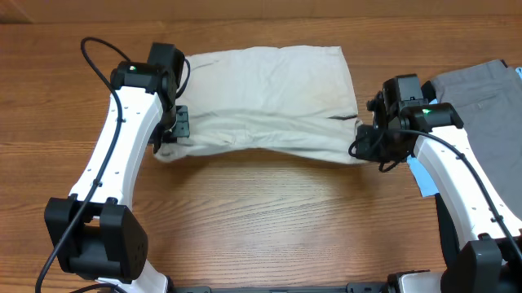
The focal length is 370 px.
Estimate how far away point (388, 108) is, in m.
0.66
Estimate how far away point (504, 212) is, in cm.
44.4
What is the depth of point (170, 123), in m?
0.67
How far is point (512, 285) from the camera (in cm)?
44.2
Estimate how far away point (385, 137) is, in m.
0.68
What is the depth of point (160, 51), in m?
0.62
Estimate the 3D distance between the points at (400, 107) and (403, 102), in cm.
0.9
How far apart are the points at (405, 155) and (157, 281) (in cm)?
52.4
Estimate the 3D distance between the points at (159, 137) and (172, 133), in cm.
2.5
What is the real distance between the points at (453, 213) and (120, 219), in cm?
41.9
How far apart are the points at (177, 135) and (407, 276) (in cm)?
49.4
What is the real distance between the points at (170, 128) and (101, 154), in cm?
22.8
